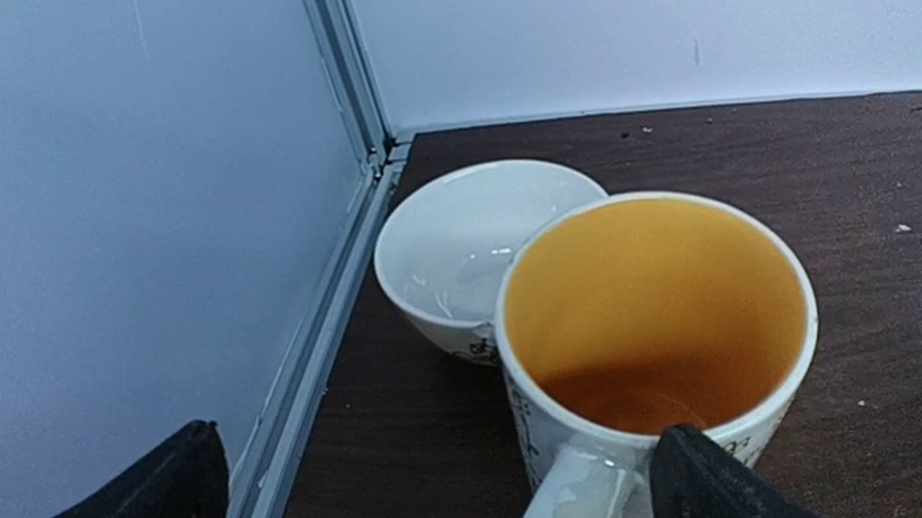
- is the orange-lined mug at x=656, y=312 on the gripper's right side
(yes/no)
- yes
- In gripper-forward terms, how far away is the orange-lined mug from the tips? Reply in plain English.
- 7.8 centimeters in the pointing direction.
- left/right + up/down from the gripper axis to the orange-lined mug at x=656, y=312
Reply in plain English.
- It's 7.7 centimeters right and 2.6 centimeters down in the gripper's frame.
